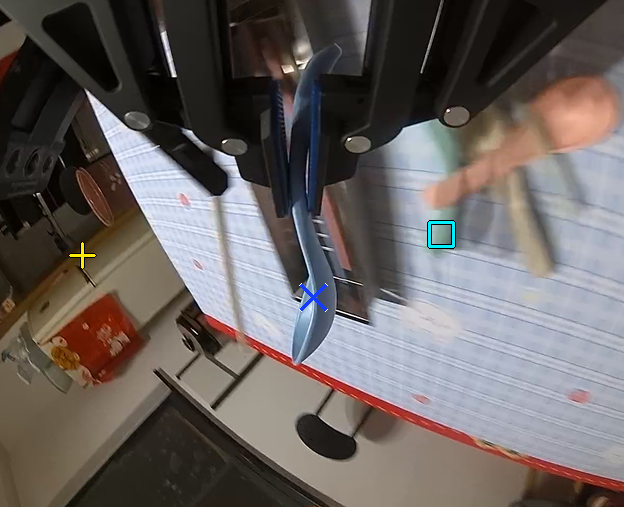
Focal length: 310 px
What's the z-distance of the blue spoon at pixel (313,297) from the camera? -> It's 13.3cm away.
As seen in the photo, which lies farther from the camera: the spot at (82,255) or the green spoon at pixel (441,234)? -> The spot at (82,255) is more distant.
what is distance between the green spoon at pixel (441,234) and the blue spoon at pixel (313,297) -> The distance is about 13.6cm.
